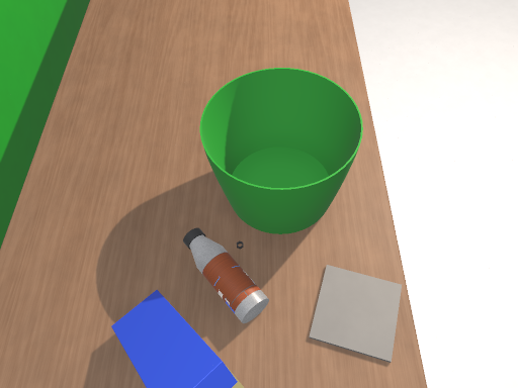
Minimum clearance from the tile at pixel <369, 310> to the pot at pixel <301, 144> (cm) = 6
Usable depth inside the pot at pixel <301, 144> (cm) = 15
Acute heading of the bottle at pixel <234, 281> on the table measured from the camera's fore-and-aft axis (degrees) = 37
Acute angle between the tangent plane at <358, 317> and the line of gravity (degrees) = 90
